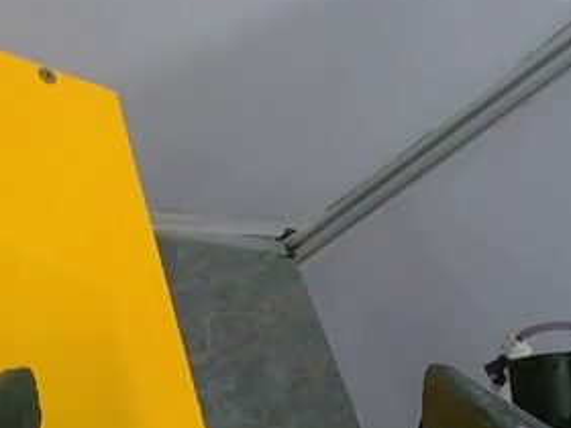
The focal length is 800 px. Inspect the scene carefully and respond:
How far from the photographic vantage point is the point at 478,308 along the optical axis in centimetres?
93.4

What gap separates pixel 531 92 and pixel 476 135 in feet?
0.256

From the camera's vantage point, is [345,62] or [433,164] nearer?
[345,62]

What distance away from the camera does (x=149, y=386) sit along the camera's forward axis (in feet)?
0.892

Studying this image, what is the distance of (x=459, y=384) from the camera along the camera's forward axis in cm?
12.8

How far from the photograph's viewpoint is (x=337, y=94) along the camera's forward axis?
0.815 meters

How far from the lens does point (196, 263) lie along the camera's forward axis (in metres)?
0.905

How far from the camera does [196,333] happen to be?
83.8cm

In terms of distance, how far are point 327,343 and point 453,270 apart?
18.1 centimetres

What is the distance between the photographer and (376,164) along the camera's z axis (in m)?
0.993

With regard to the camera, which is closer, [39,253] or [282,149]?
[39,253]

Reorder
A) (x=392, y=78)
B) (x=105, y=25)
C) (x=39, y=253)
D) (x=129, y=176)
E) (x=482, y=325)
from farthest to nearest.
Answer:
(x=482, y=325)
(x=392, y=78)
(x=105, y=25)
(x=129, y=176)
(x=39, y=253)

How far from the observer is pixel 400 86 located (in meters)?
0.852

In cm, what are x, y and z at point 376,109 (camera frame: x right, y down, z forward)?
(9.6, -11.1, 87.2)

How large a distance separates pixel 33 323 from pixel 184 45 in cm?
44.2

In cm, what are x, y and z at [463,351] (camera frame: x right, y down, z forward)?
(20.9, 16.3, 93.9)

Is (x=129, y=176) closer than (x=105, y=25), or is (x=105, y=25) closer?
(x=129, y=176)

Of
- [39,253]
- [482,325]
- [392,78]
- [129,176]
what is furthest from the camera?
[482,325]

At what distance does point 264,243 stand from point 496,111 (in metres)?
0.325

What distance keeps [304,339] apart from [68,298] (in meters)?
0.724

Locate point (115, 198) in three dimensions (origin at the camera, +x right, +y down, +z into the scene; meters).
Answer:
(-0.068, -0.006, 0.316)

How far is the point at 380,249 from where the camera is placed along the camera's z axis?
40.43 inches

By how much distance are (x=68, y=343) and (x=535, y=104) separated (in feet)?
2.513
